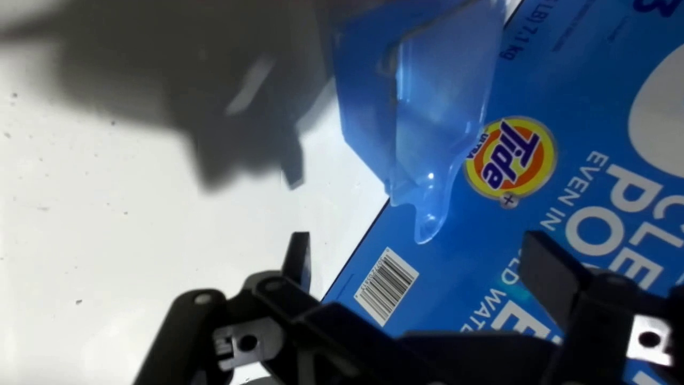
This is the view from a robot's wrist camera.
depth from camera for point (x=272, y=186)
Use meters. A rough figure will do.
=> about 0.18 m
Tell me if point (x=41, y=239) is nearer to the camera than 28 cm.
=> yes
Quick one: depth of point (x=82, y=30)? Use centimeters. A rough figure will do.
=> about 10 cm
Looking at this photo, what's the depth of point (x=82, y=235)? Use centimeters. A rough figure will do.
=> about 14 cm
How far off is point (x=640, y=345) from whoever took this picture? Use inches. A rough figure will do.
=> about 4 in
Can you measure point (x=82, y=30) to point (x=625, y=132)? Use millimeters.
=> about 215 mm
